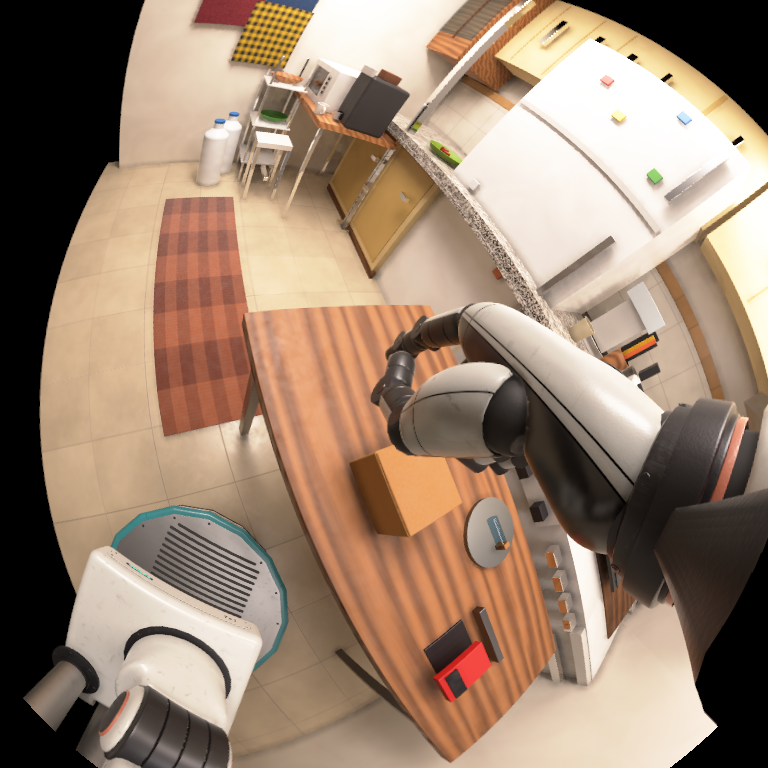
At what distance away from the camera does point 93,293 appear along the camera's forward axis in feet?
2.879

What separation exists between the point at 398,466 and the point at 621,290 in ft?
5.594

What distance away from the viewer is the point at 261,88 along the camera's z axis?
3.766 feet

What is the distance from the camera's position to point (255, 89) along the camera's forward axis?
1.148 m

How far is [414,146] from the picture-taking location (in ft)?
4.037

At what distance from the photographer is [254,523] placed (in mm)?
987

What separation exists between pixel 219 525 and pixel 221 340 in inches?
32.99

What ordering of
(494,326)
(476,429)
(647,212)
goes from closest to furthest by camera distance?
(476,429) → (494,326) → (647,212)

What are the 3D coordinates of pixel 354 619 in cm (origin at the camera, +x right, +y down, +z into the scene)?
(-4.9, 39.4, 36.9)

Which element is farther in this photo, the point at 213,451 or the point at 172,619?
the point at 213,451

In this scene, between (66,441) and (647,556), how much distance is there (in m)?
1.508

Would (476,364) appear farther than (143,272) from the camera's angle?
No

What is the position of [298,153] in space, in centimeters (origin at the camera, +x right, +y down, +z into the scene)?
(-75.4, -203.2, 189.7)

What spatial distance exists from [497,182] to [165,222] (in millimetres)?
1878

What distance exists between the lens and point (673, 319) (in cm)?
98.2

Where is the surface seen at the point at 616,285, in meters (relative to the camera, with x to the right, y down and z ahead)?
(1.163, -0.493, 1.055)

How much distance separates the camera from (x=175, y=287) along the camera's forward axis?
1145 millimetres

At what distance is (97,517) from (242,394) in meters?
0.863

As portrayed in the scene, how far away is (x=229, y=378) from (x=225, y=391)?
6.5 centimetres

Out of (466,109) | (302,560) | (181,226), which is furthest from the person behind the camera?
(466,109)

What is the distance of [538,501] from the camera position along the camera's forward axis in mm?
689

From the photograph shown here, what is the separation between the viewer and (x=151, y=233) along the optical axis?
3.777 ft

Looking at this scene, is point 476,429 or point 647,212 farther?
point 647,212
